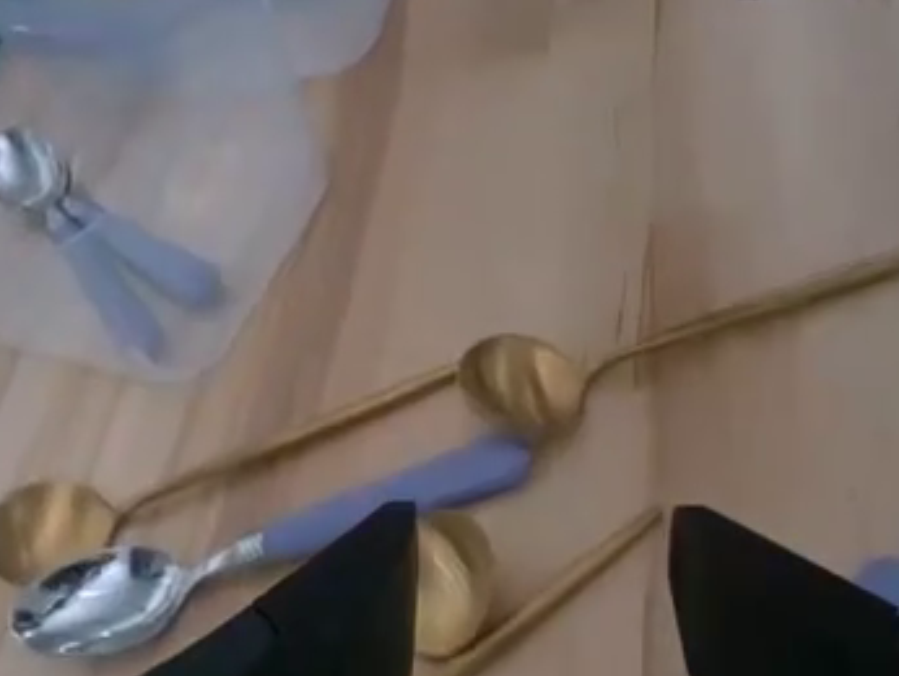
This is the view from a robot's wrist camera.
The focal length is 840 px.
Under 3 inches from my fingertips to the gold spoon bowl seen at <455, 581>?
no
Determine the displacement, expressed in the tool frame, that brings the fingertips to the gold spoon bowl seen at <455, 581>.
0.7 inches left; 2.7 inches down; 4.1 inches forward
